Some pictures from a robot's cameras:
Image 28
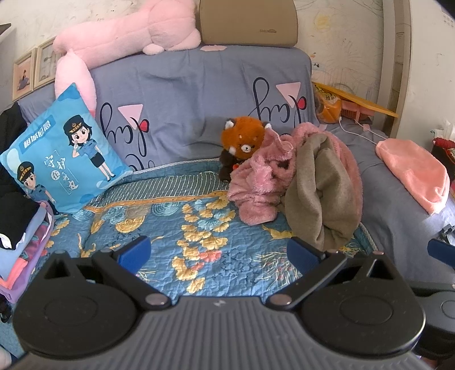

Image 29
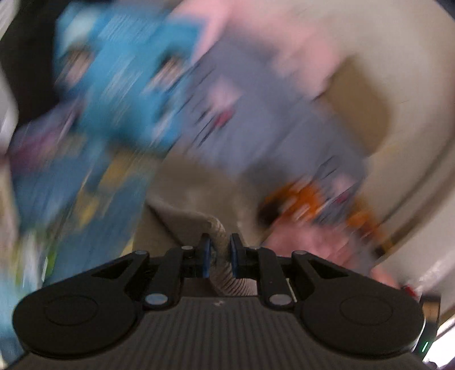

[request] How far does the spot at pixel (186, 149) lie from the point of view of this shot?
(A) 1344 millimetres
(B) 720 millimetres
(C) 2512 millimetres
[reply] B
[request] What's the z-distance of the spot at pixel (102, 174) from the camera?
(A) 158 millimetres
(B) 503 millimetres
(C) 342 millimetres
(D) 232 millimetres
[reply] B
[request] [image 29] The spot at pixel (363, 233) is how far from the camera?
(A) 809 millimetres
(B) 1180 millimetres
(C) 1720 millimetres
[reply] A
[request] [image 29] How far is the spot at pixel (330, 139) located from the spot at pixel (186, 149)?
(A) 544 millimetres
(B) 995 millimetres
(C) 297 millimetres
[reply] A
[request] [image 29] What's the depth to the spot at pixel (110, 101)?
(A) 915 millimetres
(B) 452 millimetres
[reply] B
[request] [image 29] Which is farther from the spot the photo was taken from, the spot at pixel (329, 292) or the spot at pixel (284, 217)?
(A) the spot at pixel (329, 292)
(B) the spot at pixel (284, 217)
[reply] B
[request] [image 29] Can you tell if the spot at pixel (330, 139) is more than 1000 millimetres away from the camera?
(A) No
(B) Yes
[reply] A
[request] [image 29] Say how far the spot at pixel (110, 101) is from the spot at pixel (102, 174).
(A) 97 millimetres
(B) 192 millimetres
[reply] B
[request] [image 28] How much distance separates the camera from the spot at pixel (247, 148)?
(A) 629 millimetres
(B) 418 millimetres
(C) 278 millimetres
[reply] A
